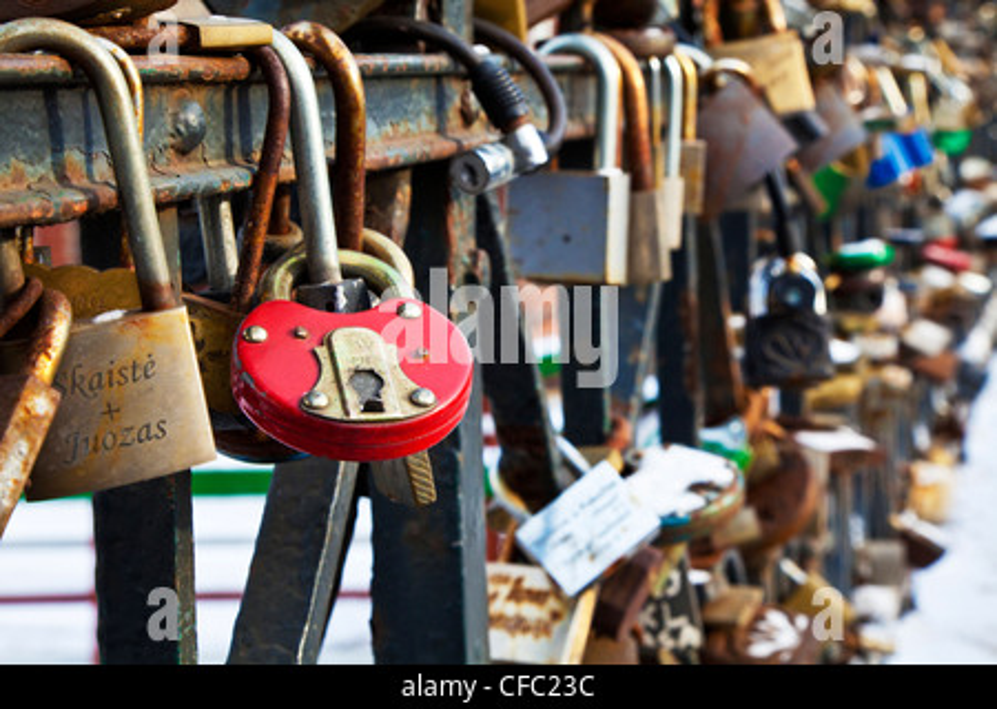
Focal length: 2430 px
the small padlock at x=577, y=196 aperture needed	1.8 inches
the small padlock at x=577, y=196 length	3.7 inches
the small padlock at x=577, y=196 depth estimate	37.4 inches
